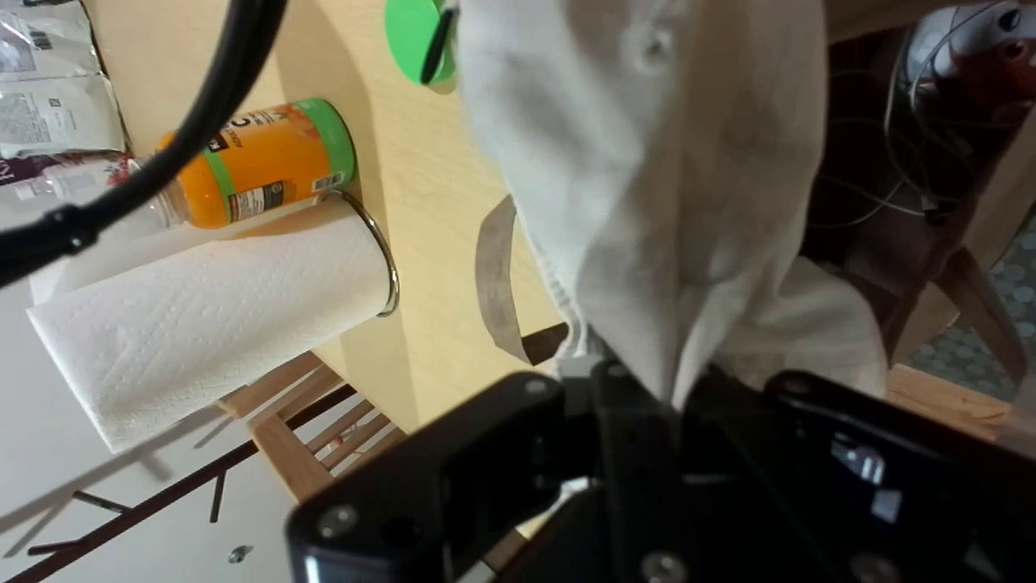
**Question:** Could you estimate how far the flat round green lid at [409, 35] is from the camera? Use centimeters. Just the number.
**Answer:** 42.4

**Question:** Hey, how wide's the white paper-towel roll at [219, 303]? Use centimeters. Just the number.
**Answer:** 13.3

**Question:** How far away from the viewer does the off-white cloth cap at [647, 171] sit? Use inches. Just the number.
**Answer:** 4.7

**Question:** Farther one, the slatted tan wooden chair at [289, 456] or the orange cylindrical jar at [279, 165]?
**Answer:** slatted tan wooden chair

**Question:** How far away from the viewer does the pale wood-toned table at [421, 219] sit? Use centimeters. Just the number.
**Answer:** 55.1

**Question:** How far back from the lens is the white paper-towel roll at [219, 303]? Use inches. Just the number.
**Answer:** 20.3

